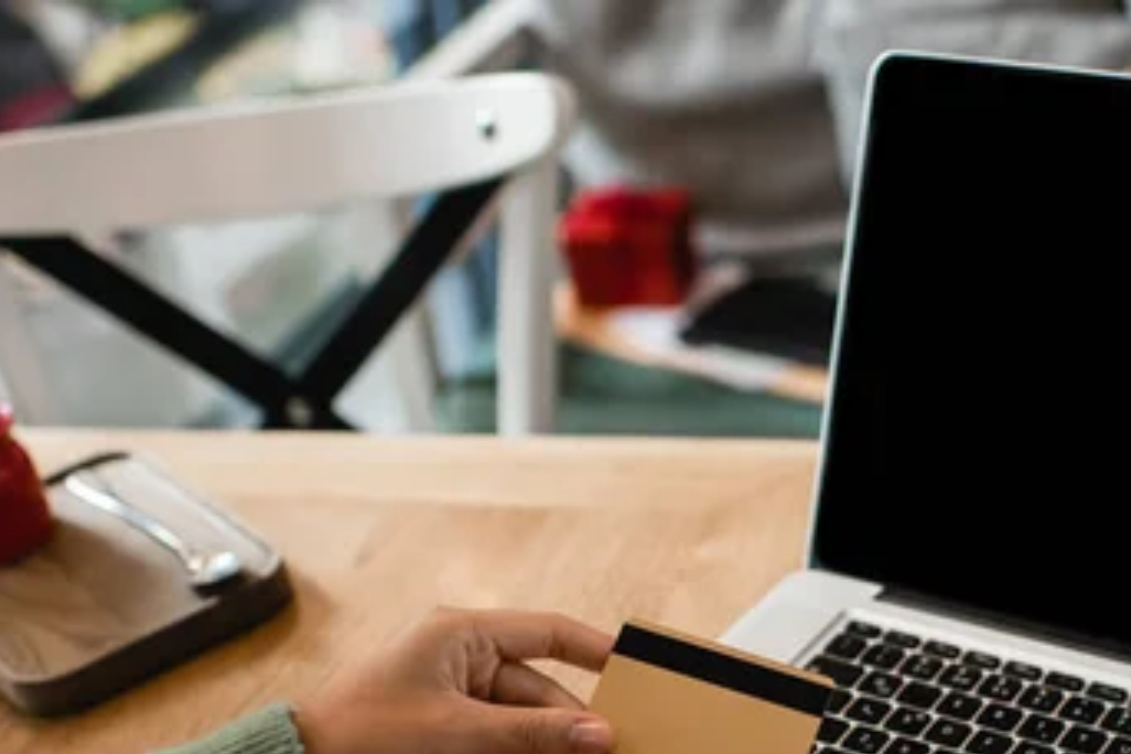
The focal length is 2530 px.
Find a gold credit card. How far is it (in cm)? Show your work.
Location: (709, 712)
Endpoints: (600, 672), (811, 749)
Span in pixels = sqrt((811 - 600)^2 + (749 - 672)^2) = 225 px
Real span ≈ 8.3 cm
Distance from the camera = focal length * real span / span in pixels = 2530 * 8.3 / 225 = 93.3 cm
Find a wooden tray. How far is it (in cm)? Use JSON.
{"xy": [97, 593], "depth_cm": 115.1}
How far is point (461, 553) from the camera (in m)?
1.203
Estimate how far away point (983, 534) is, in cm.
106.9
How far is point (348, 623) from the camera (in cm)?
115.5
